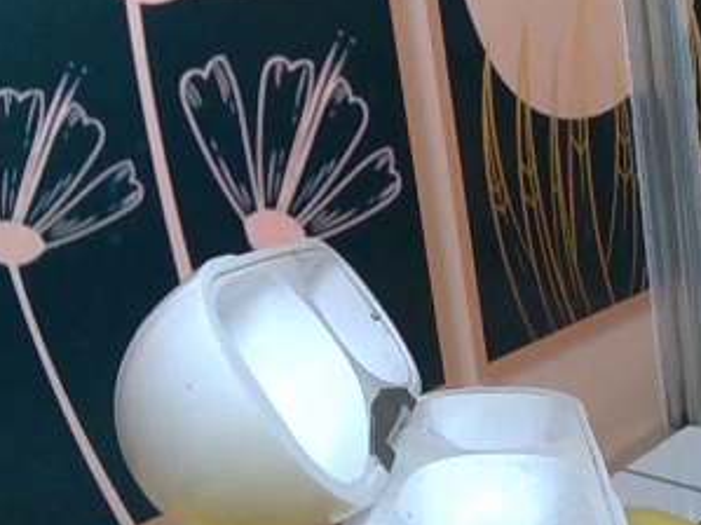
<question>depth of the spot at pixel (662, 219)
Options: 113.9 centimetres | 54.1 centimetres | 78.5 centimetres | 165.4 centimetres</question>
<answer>78.5 centimetres</answer>
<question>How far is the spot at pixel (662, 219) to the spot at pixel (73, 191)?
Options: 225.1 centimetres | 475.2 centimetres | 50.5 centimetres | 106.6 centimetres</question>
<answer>50.5 centimetres</answer>
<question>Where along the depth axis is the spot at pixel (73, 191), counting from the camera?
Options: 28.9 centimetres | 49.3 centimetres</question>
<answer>49.3 centimetres</answer>
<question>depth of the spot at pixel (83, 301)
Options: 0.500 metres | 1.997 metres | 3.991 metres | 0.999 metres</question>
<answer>0.500 metres</answer>
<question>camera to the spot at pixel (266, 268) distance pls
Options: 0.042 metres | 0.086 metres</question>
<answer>0.086 metres</answer>
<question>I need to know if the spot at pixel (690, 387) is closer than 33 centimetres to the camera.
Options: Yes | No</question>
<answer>No</answer>
